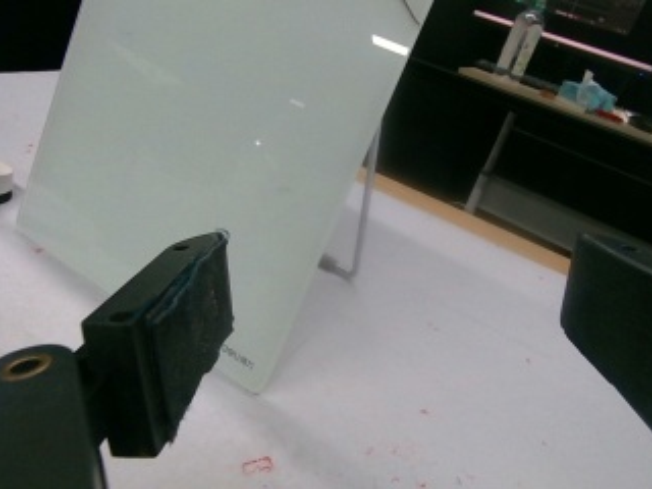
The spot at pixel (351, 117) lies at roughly 21.6 cm from the camera.
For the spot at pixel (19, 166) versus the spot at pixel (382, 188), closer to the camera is the spot at pixel (19, 166).
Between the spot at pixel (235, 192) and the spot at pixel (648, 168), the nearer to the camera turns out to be the spot at pixel (235, 192).
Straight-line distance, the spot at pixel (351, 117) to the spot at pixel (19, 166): 31.5 cm.
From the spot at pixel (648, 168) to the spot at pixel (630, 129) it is 43.3 cm.
